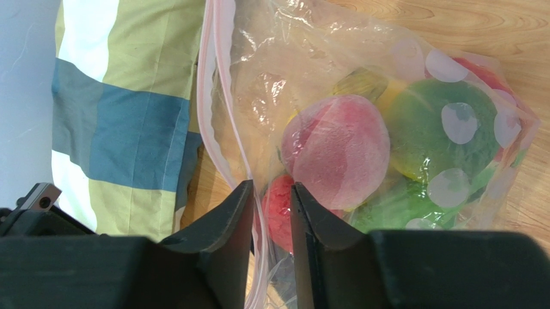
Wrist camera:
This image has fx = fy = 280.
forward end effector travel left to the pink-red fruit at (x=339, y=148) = 2.2 cm
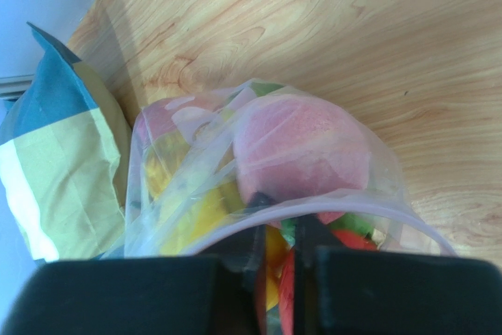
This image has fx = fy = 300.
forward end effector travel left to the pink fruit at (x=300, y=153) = 0.8 cm
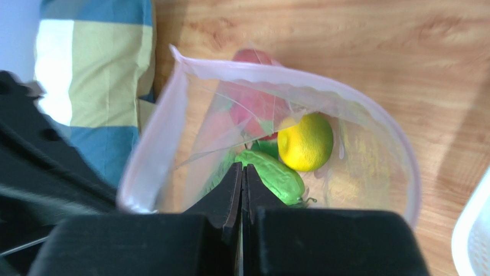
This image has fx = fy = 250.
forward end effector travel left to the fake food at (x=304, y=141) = 9.3 cm
